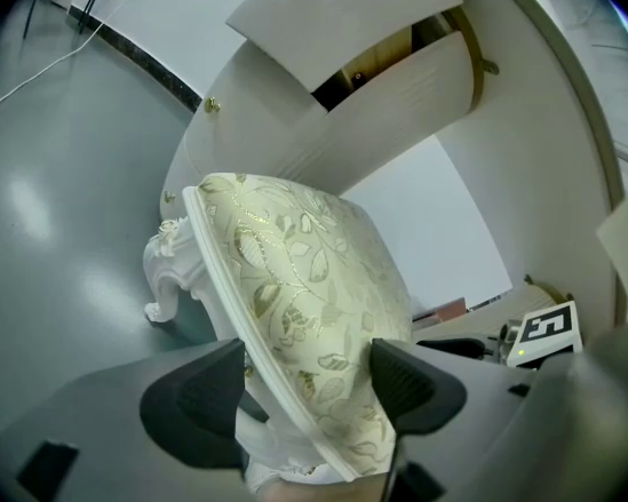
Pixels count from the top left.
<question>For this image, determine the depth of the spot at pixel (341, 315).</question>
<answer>0.09 m.</answer>
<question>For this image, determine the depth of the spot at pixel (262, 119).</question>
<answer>0.20 m.</answer>
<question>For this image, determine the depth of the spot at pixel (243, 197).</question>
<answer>0.09 m.</answer>
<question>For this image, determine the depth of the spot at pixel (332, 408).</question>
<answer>0.07 m.</answer>
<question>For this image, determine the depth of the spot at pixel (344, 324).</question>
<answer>0.09 m.</answer>
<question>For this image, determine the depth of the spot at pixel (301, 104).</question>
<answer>0.18 m.</answer>
